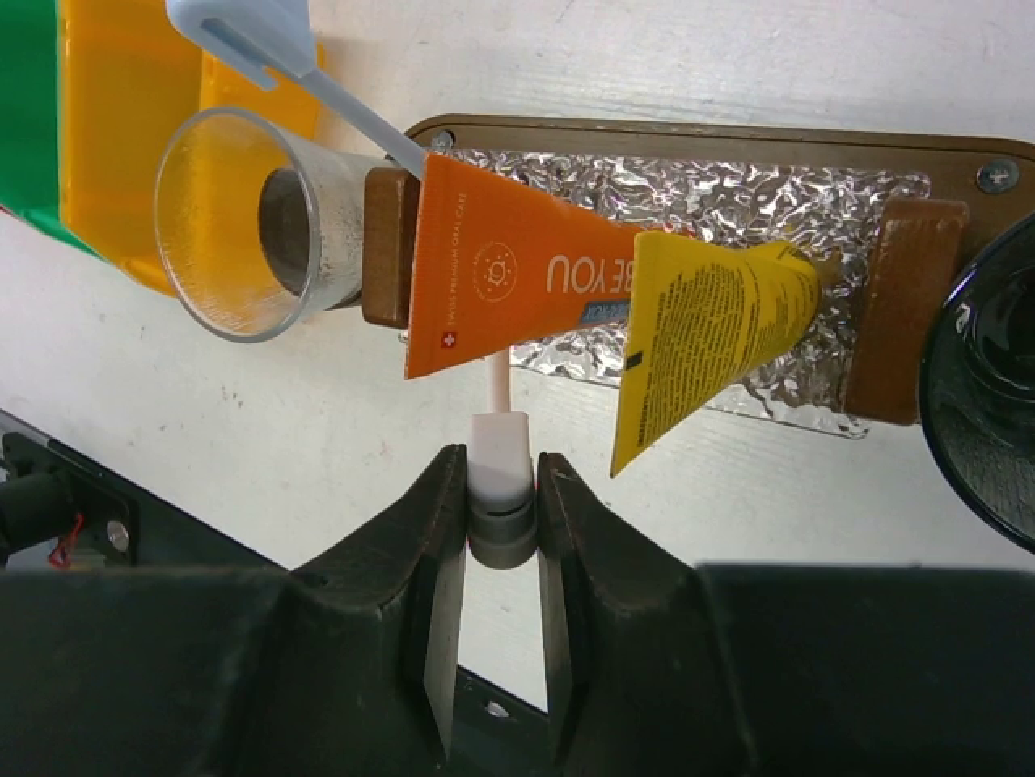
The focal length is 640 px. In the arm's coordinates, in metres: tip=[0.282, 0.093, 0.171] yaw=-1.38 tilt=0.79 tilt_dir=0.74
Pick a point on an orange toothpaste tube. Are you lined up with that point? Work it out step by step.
Orange toothpaste tube: at (515, 266)
Spot straight below the gripper: (678, 356)
Offset right in the image ≈ -0.001 m
Offset up in the image ≈ 0.045 m
Image right, in the arm's axes = (cos(yaw), sin(yaw)) = (cos(-1.38), sin(-1.38)) = (0.190, -0.982)
Image up, in the arm's axes = (-sin(yaw), cos(yaw)) = (0.982, 0.190)
Move = offset right * image right + offset up * image up = -0.001 * (0.190, -0.982) + 0.045 * (0.982, 0.190) = (0.044, 0.010) m
New position = tip + move = (0.282, 0.093) + (0.044, 0.010) = (0.326, 0.103) m
Distance to move = sqrt(0.044^2 + 0.010^2) = 0.045 m
Lined up (within 0.02 m)? 0.045 >= 0.02, so no
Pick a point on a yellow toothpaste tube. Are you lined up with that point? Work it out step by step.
Yellow toothpaste tube: at (717, 311)
Spot straight below the gripper: (678, 356)
Offset right in the image ≈ 0.045 m
Offset up in the image ≈ 0.037 m
Image right, in the arm's axes = (cos(yaw), sin(yaw)) = (cos(-1.38), sin(-1.38)) = (0.190, -0.982)
Image up, in the arm's axes = (-sin(yaw), cos(yaw)) = (0.982, 0.190)
Move = offset right * image right + offset up * image up = 0.045 * (0.190, -0.982) + 0.037 * (0.982, 0.190) = (0.045, -0.037) m
New position = tip + move = (0.282, 0.093) + (0.045, -0.037) = (0.327, 0.056) m
Distance to move = sqrt(0.045^2 + (-0.037)^2) = 0.058 m
Lined up (within 0.02 m)? 0.058 >= 0.02, so no
